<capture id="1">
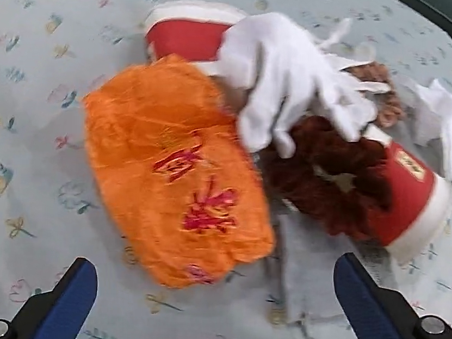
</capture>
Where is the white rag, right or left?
Right.
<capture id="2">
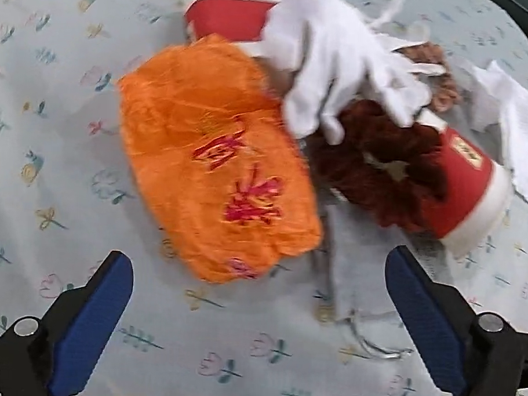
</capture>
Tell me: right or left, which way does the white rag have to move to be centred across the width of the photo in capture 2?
Left.
